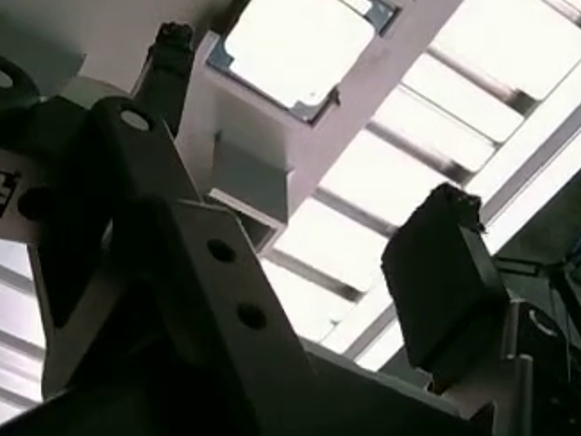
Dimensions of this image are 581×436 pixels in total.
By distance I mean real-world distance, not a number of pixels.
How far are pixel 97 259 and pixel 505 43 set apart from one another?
0.729 feet

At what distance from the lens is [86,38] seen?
265 mm

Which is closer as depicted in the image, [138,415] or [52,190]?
[138,415]

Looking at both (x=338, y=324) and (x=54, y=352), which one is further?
(x=338, y=324)

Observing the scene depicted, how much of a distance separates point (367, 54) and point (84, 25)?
10.8 cm

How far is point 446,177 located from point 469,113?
0.03 m

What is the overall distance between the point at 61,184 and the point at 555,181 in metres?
0.26

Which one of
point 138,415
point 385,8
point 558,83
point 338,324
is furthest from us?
point 338,324

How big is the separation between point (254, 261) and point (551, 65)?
233mm

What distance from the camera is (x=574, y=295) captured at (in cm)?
123.6

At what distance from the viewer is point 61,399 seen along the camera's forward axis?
6.9 centimetres

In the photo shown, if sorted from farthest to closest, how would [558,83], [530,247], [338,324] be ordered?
[530,247] → [338,324] → [558,83]

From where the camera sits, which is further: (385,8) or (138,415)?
(385,8)

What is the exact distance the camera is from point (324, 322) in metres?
0.36

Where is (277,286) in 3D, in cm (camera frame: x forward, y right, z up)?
(34.5, -0.6, -3.3)

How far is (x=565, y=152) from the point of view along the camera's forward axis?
306mm

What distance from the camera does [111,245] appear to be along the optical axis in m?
0.10

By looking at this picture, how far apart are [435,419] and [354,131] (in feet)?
0.69

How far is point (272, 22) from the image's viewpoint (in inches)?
9.78

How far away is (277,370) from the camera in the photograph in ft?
0.24

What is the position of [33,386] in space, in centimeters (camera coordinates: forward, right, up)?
(38.2, -14.0, -9.2)

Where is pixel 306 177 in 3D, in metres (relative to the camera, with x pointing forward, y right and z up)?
(0.303, 0.007, 0.017)

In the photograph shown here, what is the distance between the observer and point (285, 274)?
34.1cm
